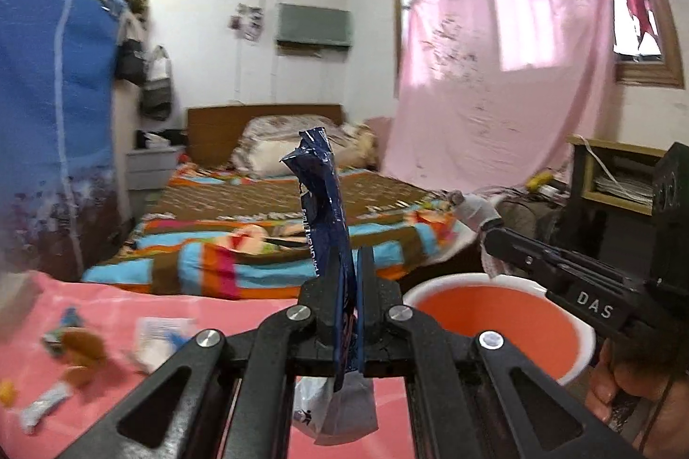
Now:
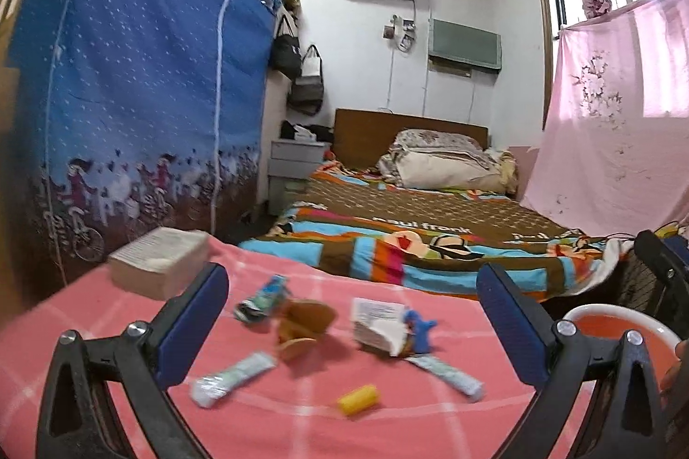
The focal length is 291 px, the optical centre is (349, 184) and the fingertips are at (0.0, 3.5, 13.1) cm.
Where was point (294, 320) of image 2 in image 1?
[78, 350]
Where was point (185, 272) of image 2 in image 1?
[13, 314]
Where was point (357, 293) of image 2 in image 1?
[151, 312]
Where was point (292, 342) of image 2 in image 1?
[66, 372]
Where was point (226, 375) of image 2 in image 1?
[35, 405]
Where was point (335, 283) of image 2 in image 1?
[135, 303]
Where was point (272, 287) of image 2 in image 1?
[67, 318]
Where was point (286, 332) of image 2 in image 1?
[74, 361]
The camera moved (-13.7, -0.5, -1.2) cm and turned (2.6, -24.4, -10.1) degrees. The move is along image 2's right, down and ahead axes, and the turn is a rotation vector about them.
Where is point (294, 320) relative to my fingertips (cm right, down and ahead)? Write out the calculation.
In image 1: (78, 350)
Lens distortion: too large to triangulate
Estimated depth ≈ 22.2 cm
Right of the camera ≈ -4.6 cm
Down from the camera ≈ 11.4 cm
From the fingertips = (right, down, depth) - fingertips = (-4.6, 11.4, 22.2) - (0.0, 3.5, 13.1) = (-4.6, 7.9, 9.1) cm
Would the fingertips close on that exact spot? no
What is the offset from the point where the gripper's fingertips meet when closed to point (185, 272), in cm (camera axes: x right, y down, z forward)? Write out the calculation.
In image 1: (13, 314)
Lens distortion: too large to triangulate
Estimated depth ≈ 29.4 cm
Right of the camera ≈ -19.4 cm
Down from the camera ≈ 10.5 cm
From the fingertips = (right, down, depth) - fingertips = (-19.4, 10.5, 29.4) - (0.0, 3.5, 13.1) = (-19.4, 7.0, 16.3) cm
Would the fingertips close on that exact spot? no
